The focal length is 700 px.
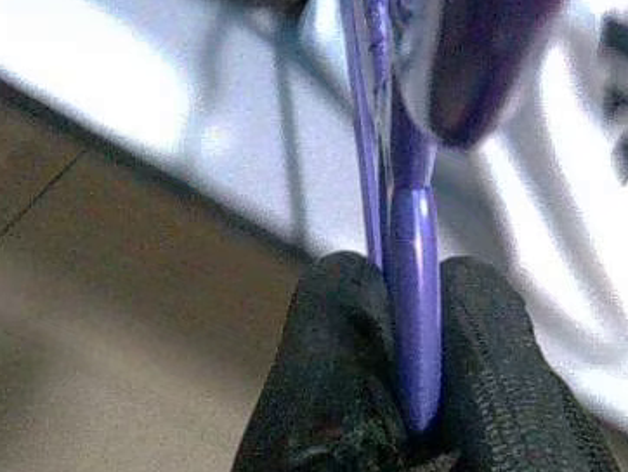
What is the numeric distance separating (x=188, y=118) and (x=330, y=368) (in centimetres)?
15.9

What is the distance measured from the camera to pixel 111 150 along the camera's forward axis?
0.663 feet

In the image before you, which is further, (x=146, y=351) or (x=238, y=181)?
(x=146, y=351)

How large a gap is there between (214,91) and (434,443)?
0.176 meters

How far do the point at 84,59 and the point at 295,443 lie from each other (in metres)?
0.181

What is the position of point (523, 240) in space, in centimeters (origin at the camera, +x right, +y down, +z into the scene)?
(6.3, 0.1, 20.7)

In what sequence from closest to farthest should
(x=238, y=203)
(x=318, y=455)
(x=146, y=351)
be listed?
(x=318, y=455), (x=238, y=203), (x=146, y=351)

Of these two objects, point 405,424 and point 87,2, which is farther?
point 87,2

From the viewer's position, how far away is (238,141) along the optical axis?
0.216 metres

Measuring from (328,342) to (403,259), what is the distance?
0.012 metres

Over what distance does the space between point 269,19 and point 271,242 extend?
3.47 inches

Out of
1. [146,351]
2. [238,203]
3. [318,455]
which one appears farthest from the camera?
[146,351]

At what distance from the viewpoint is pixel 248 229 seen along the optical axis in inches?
8.02

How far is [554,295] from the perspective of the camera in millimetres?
204

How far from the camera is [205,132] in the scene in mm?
213

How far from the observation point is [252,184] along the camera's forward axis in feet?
0.683

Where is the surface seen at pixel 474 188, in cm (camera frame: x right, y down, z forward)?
(5.2, -1.5, 22.1)

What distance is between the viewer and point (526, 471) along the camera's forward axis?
58 mm

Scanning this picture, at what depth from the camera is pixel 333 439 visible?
61mm

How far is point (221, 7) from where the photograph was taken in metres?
0.242

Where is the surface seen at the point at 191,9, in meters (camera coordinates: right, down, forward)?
(-0.042, -0.077, 0.238)

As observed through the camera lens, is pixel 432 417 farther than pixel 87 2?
No

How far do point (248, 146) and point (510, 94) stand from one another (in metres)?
0.161
